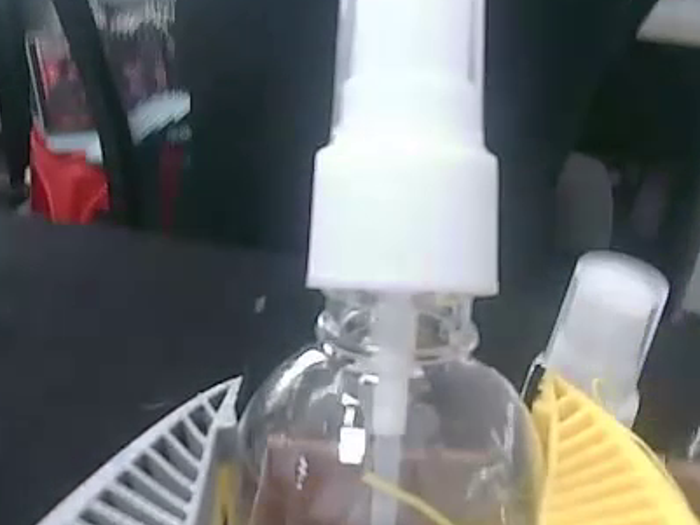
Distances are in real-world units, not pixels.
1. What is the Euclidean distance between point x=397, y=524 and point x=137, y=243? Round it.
Roughly 0.40 metres.
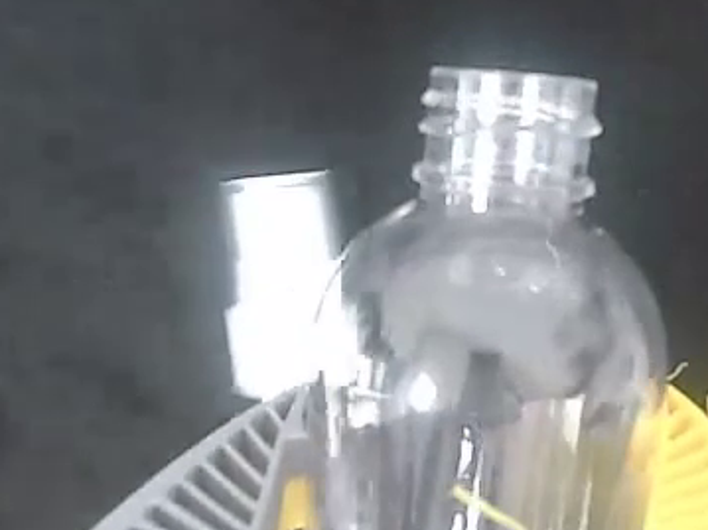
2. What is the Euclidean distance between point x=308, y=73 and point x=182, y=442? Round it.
Roughly 0.08 metres.
